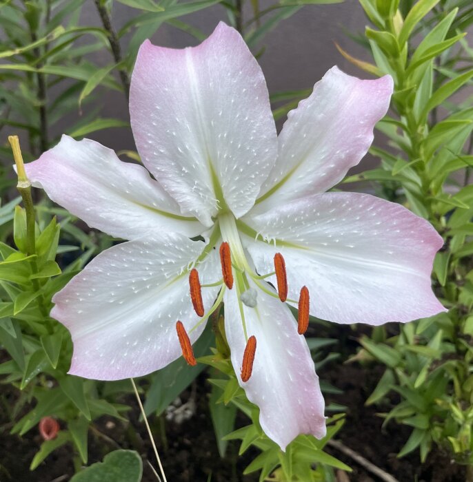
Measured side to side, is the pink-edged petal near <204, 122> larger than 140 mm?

No

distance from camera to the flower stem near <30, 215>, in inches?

13.2 in or so.

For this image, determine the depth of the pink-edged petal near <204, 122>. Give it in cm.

I'd estimate 33.5 cm.

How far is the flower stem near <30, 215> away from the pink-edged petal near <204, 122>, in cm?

Straight line: 8.8 cm.

